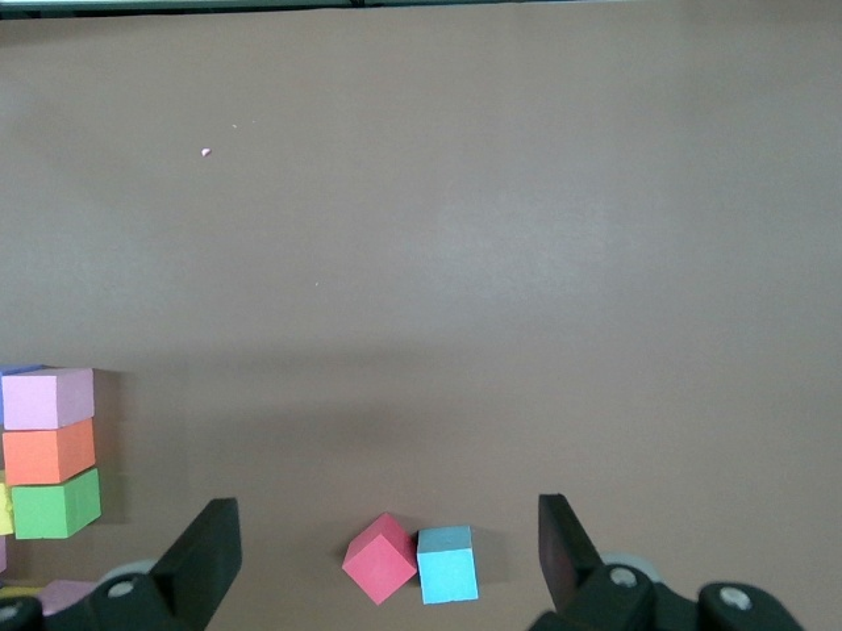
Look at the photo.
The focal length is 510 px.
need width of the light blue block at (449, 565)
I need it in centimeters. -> It's about 6.3 centimeters across.
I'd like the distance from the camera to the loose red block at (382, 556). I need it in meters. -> The loose red block at (382, 556) sits about 0.558 meters away.
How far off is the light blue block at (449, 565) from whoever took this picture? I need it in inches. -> About 22.0 inches.
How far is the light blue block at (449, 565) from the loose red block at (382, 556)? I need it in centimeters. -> That's roughly 7.5 centimeters.
